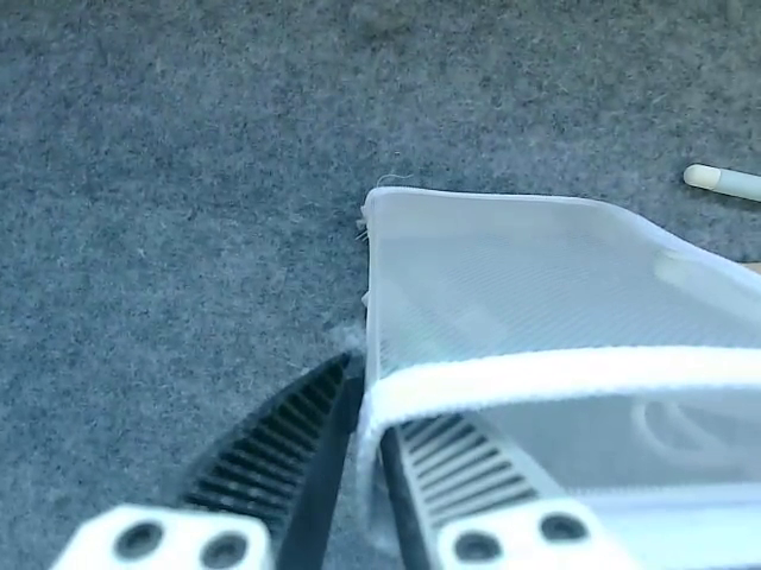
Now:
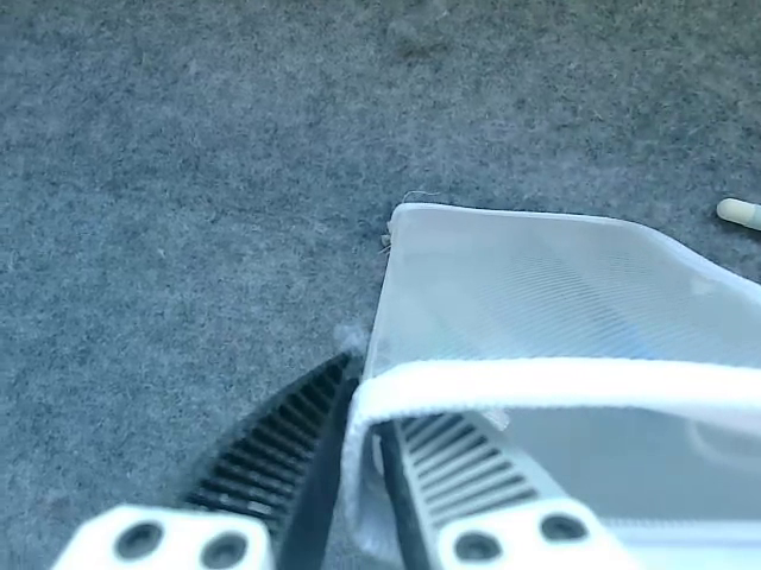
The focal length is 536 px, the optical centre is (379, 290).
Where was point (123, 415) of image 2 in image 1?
[116, 413]
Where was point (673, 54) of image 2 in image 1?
[635, 22]
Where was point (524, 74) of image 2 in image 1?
[489, 51]
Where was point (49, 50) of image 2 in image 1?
[14, 57]
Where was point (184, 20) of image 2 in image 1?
[147, 18]
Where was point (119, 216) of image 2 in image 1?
[97, 219]
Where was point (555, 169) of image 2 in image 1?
[524, 145]
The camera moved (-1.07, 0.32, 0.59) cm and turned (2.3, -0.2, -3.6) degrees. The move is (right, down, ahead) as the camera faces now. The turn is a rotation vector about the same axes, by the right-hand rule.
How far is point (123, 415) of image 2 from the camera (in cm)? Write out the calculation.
Same point in image 1: (116, 413)
Lens distortion: small
Corrected for the turn = (116, 413) rotated by (-2.3, 0.2, 3.6) degrees = (108, 419)
Shift in x = 108 - 123 = -15 px
Pixels from centre = 108 - 379 = -271 px
Depth = (focal length * move right - pixels from centre * move ahead) / shift = (536 * (-1.07) - (-271) * 0.59) / (-15) = (-573.52 - (-159.89)) / (-15) = -413.63 / (-15) = 27.6 cm
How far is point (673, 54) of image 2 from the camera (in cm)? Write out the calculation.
Same point in image 1: (635, 22)
Lens distortion: small
Corrected for the turn = (635, 22) rotated by (-2.3, 0.2, 3.6) degrees = (648, 64)
Shift in x = 648 - 673 = -25 px
Pixels from centre = 648 - 379 = 269 px
Depth = (focal length * move right - pixels from centre * move ahead) / shift = (536 * (-1.07) - 269 * 0.59) / (-25) = (-573.52 - 158.71) / (-25) = -732.23 / (-25) = 29.3 cm
